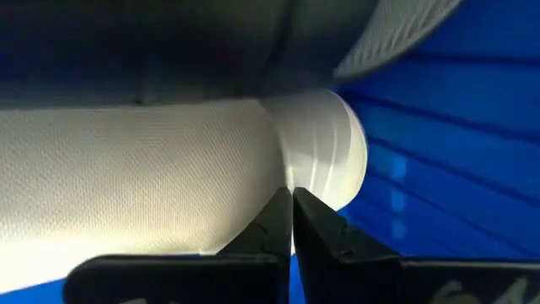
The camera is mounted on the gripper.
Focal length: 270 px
- What's the camera depth reading for point column 496, row 253? Roughly is fine.
- Estimated at 0.16 m.
- What's the camera depth reading for point column 419, row 157? Roughly is fine.
- Estimated at 0.17 m.
- What's the camera depth reading for point column 504, row 131? Roughly is fine.
- Estimated at 0.12 m.
- What's the camera depth reading for point column 326, row 220? Roughly is fine.
- Estimated at 0.08 m.
- What's the camera depth reading for point column 460, row 103? Roughly is fine.
- Estimated at 0.13 m.
- What's the camera depth reading for point column 483, row 221? Roughly is fine.
- Estimated at 0.15 m.
- Now find how far point column 483, row 221 is from point column 496, row 253. Roughly is fine.
- It's about 0.02 m.
